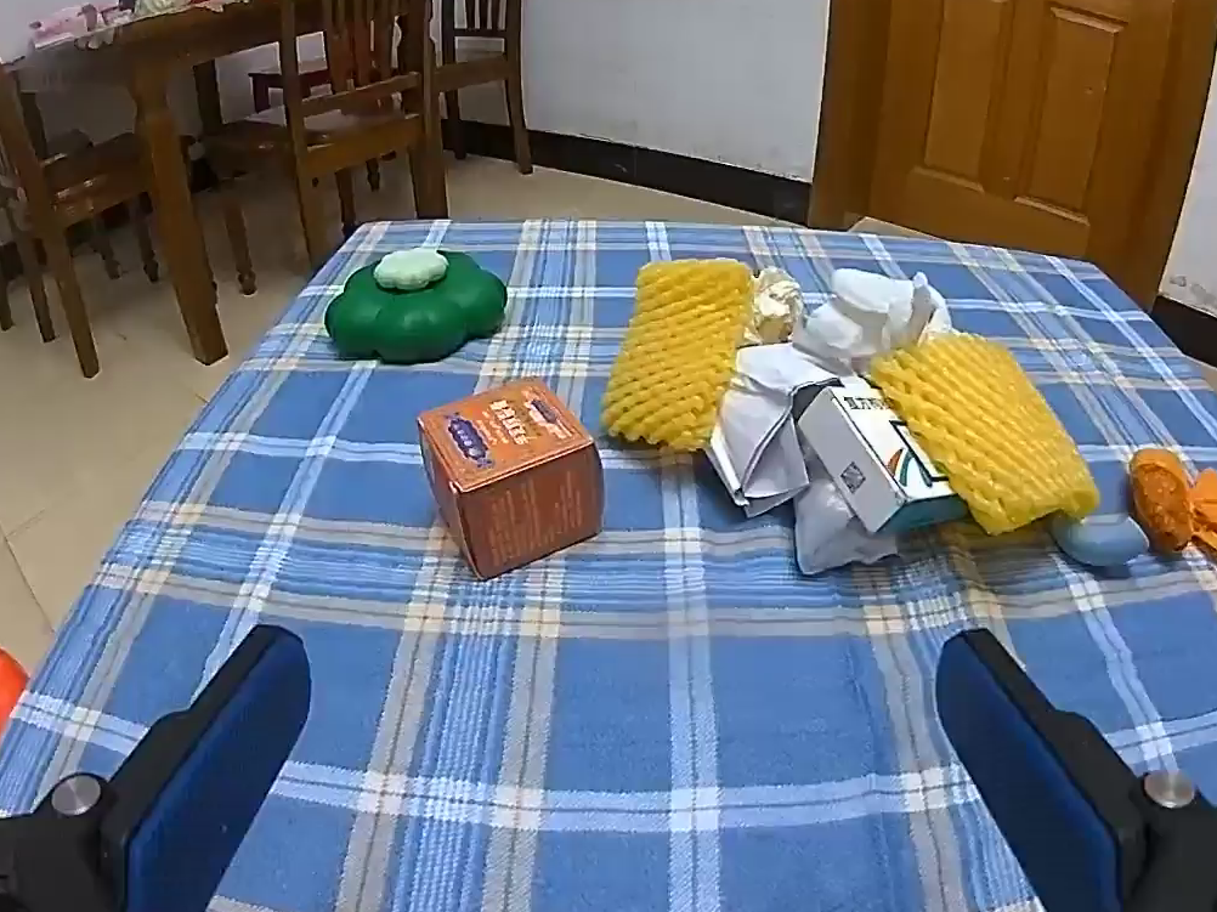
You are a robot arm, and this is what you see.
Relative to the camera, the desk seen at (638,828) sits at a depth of 7.0 in.
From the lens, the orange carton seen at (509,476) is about 9.2 in away.
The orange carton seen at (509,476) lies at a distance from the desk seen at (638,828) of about 4.5 in.
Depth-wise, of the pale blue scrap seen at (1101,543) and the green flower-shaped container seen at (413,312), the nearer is the pale blue scrap.
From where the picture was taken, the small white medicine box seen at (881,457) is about 8.9 in away.
